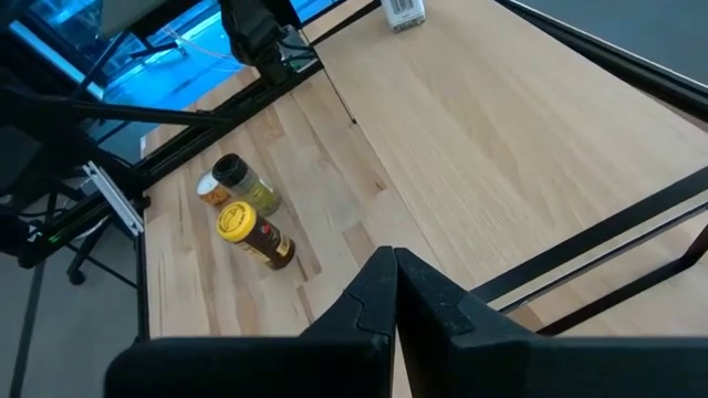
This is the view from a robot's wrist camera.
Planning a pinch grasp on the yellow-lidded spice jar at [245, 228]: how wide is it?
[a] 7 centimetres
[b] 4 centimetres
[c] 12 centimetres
b
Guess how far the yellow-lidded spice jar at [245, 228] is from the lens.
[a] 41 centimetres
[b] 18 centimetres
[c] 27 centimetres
a
